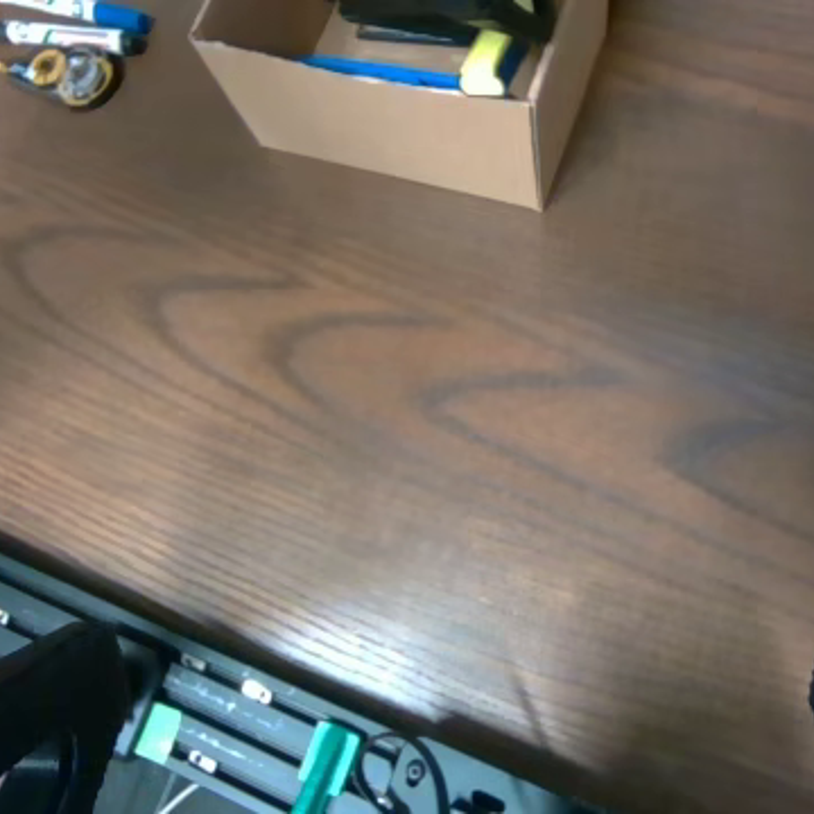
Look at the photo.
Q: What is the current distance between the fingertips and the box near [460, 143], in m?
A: Distance is 0.346 m.
